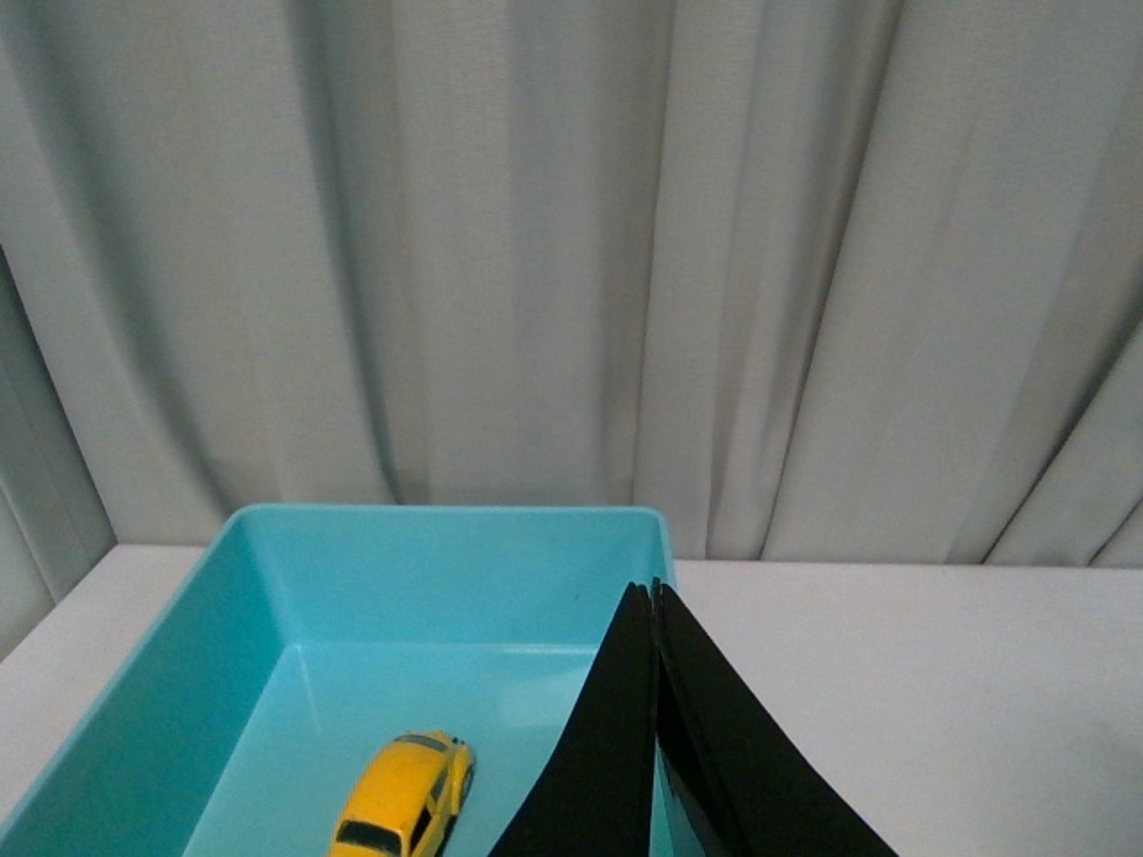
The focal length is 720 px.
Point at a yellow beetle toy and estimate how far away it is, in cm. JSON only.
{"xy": [402, 797], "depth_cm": 30.5}
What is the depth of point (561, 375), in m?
0.437
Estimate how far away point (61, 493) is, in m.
0.477
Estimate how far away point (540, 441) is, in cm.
46.2
